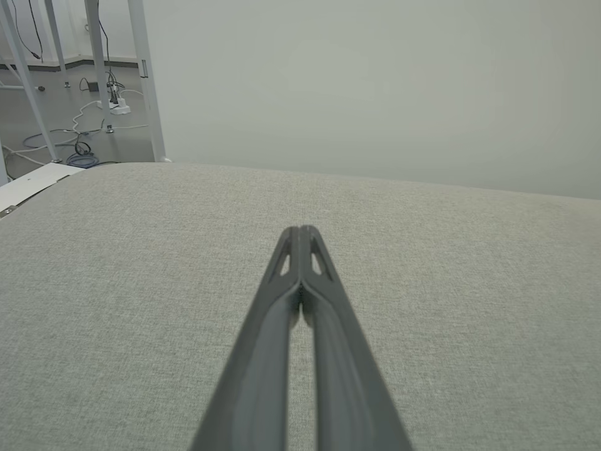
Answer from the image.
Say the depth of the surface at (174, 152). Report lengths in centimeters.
70.4 centimeters
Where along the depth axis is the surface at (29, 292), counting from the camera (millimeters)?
233 millimeters
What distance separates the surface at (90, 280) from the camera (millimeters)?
247 millimeters
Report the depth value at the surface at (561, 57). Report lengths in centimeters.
53.6 centimeters
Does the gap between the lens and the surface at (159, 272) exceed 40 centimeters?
no
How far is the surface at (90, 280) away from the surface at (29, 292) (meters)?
0.047 meters
